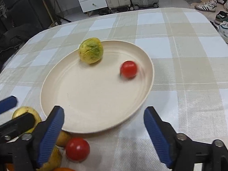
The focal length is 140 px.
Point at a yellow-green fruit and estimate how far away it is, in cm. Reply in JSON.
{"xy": [91, 51], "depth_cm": 25.4}
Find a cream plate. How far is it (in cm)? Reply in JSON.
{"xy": [93, 96], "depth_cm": 22.5}
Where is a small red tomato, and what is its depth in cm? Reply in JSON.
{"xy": [128, 69], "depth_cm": 21.6}
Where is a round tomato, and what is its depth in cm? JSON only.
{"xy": [77, 149], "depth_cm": 14.4}
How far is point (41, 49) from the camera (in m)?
0.434
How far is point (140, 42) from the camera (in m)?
0.299
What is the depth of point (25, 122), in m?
0.124
